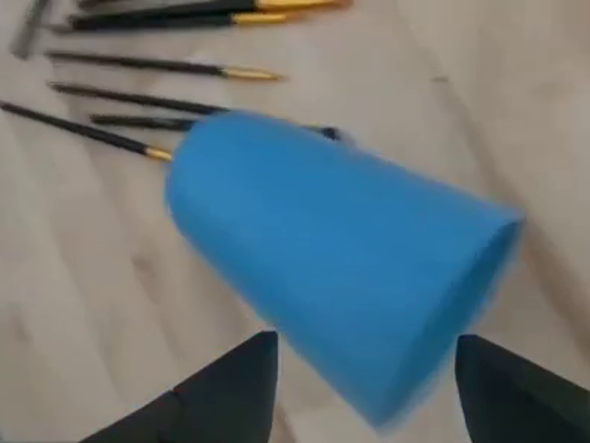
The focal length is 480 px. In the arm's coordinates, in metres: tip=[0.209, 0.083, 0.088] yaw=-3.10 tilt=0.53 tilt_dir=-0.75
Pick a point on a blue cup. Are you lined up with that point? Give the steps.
Blue cup: pixel (335, 275)
Going straight down, the gripper lands at: (396, 343)
Offset right in the picture ≈ -0.018 m
Offset up in the picture ≈ 0.017 m
Picture right, in the arm's axes = (cos(yaw), sin(yaw)) = (cos(-3.10), sin(-3.10)) = (-0.999, -0.042)
Picture up, in the arm's axes = (-sin(yaw), cos(yaw)) = (0.042, -0.999)
Move = offset right × picture right + offset up × picture up = -0.018 × (-0.999, -0.042) + 0.017 × (0.042, -0.999) = (0.019, -0.016) m
New position = tip + move = (0.209, 0.083) + (0.019, -0.016) = (0.228, 0.067) m
Length of the move = √(0.019² + (-0.016)²) = 0.025 m
Lined up (within 0.02 m)? 0.025 ≥ 0.02, so no
